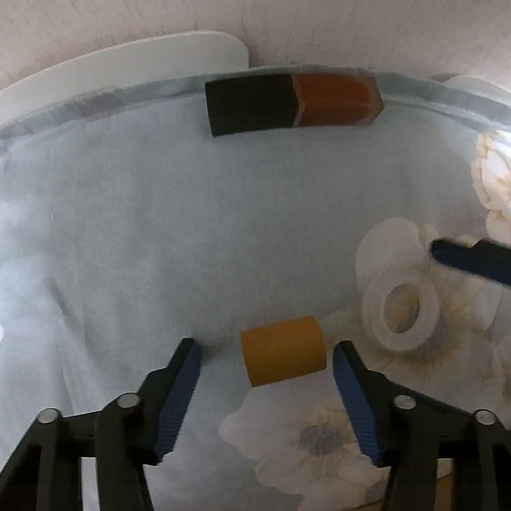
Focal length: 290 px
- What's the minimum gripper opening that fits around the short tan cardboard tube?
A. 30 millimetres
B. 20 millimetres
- A. 30 millimetres
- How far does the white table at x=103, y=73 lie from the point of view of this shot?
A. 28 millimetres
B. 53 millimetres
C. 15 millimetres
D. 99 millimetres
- D. 99 millimetres
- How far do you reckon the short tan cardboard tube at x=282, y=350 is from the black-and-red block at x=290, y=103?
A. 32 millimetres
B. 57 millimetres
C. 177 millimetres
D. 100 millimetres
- D. 100 millimetres
